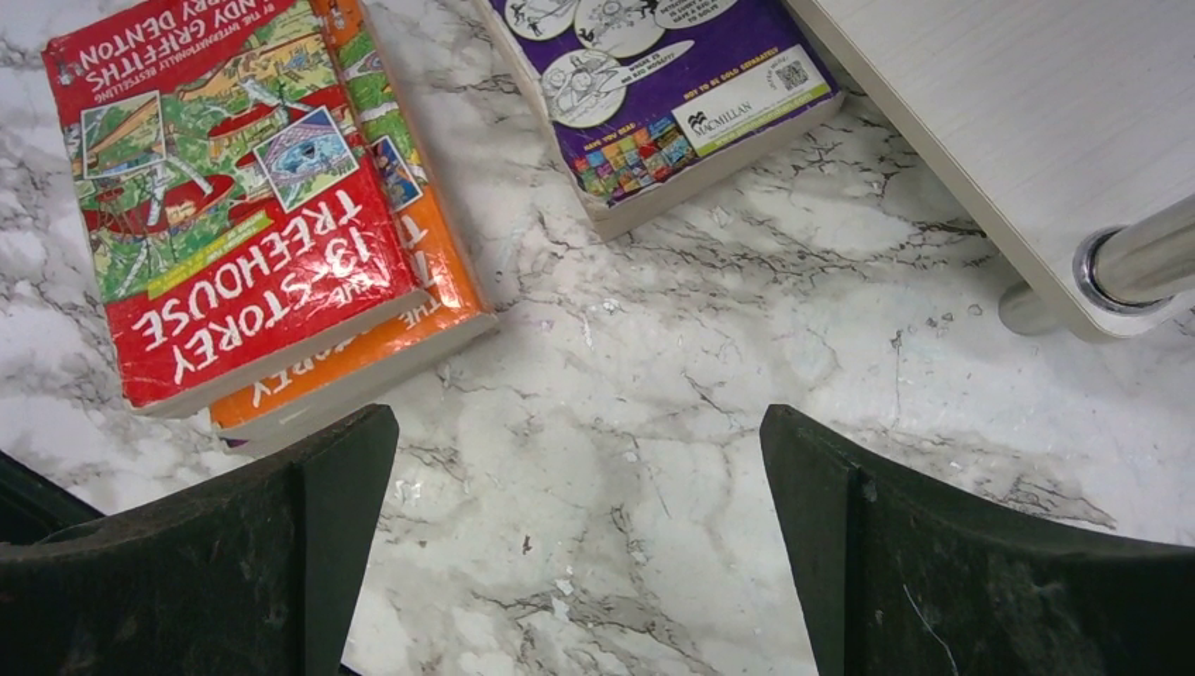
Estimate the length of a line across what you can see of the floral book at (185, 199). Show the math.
Physical size: about 12.9 cm
Edges: (88, 238), (358, 132)
Size in the image = sqrt((358 - 88)^2 + (238 - 132)^2) = 290 px
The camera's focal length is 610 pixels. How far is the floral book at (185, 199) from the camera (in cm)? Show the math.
Depth = focal length * physical size / size in the image = 610 * 12.9 / 290 = 27.1 cm
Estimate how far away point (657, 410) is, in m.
0.289
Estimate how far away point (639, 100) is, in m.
0.289
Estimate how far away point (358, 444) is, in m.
0.125
